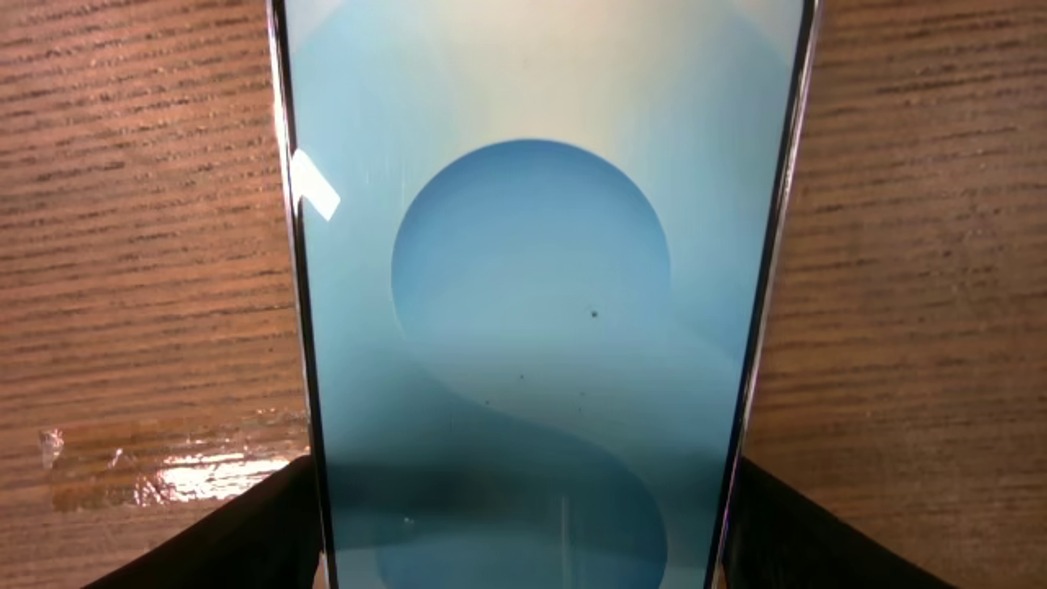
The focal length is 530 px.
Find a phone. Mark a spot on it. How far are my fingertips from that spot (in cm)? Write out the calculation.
Where the fingertips would meet: pixel (518, 484), depth ≈ 9.5 cm
Phone: pixel (540, 144), depth ≈ 7.6 cm
Ahead = object depth - fingertip depth = 7.6 - 9.5 = -1.9 cm
Right of the fingertips ≈ 0.3 cm
Down from the fingertips ≈ -5.5 cm
Distance = √(ahead² + right² + down²) = √((-1.9)² + 0.3² + (-5.5)²) = 5.8 cm
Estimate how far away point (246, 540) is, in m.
0.069
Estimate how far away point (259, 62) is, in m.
0.077
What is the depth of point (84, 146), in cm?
8.1
